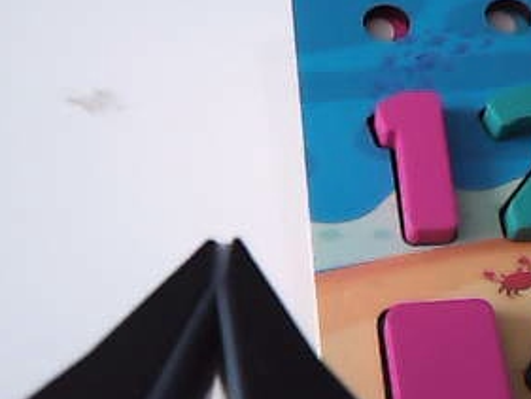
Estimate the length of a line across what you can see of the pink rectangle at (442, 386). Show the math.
True size ~ 2.4 cm
Edge pixels: (385, 394), (509, 377)
Apparent size = sqrt((509 - 385)**2 + (394 - 377)**2) = 125 px
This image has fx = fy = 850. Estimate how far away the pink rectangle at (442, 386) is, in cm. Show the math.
Distance from the camera = focal length * true size / apparent size = 850 * 2.4 / 125 = 16.3 cm
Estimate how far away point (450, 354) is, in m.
0.170
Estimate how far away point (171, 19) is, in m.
0.318
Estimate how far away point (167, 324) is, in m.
0.091
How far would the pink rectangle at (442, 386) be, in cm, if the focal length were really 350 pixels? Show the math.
Distance from the camera = focal length * true size / apparent size = 350 * 2.4 / 125 = 6.7 cm
